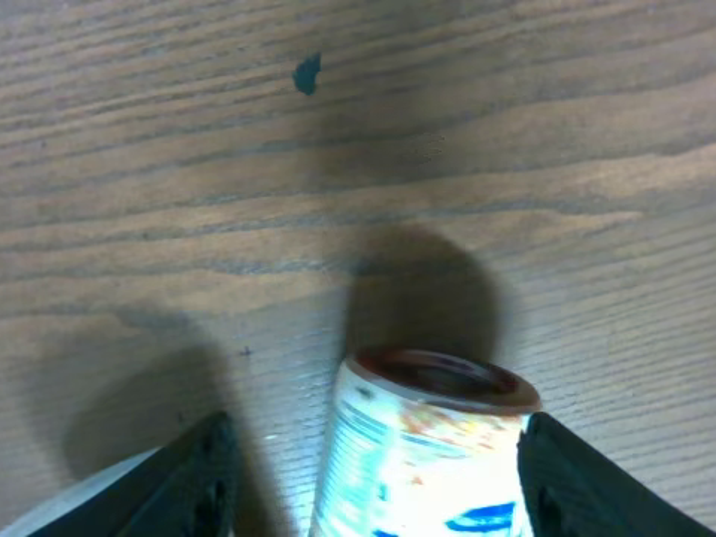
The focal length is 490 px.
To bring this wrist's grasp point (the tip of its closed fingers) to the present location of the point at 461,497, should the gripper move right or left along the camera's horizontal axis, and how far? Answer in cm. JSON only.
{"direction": "right", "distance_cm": 2.5}

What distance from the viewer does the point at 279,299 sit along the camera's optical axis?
19.2 centimetres

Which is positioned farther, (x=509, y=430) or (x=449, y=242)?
(x=449, y=242)

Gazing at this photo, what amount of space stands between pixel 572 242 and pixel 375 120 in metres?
0.089

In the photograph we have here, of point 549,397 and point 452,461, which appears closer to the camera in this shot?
point 452,461

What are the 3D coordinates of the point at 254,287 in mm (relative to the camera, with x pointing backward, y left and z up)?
(-192, 41, -7)

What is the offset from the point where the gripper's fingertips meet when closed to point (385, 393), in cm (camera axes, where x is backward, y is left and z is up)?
(-3.5, -0.5, 0.0)

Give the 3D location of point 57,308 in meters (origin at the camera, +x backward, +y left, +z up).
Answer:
(-0.198, 0.121, -0.016)

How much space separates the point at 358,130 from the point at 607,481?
151 millimetres

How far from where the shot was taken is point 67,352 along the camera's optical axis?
198mm

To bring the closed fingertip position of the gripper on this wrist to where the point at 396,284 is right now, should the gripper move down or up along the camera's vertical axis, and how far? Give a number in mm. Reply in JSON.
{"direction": "up", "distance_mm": 28}

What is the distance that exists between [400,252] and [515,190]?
1.98 inches

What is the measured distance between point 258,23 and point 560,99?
0.391 ft

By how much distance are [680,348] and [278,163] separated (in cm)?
17.3

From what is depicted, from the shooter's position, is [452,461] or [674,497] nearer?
[452,461]

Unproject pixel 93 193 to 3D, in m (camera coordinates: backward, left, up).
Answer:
(-0.194, 0.105, 0.030)

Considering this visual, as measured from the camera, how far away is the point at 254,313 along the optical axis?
0.633 feet

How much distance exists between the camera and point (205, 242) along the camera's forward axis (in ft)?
0.632

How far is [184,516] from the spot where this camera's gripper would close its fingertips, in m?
0.035

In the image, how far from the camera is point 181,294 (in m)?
0.194

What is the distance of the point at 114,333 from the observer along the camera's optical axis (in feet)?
0.645

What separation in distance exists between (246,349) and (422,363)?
0.232 ft

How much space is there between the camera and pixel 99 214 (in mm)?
194

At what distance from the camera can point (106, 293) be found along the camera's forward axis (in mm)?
196

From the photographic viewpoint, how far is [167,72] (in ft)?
0.623
